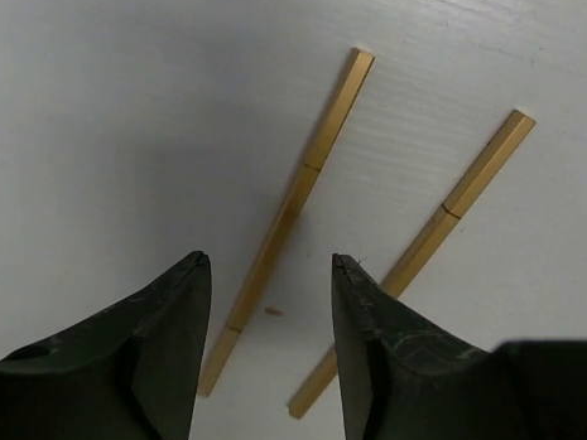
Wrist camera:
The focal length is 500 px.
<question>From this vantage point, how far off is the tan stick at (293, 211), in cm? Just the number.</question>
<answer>17.9</answer>
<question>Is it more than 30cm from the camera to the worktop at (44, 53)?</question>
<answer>no</answer>
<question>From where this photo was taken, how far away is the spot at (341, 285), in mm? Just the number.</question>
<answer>130</answer>
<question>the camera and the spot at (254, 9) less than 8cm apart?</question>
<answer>no</answer>
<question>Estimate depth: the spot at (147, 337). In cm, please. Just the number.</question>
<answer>8.8</answer>
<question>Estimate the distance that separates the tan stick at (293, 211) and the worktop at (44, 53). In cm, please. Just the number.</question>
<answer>9.6</answer>
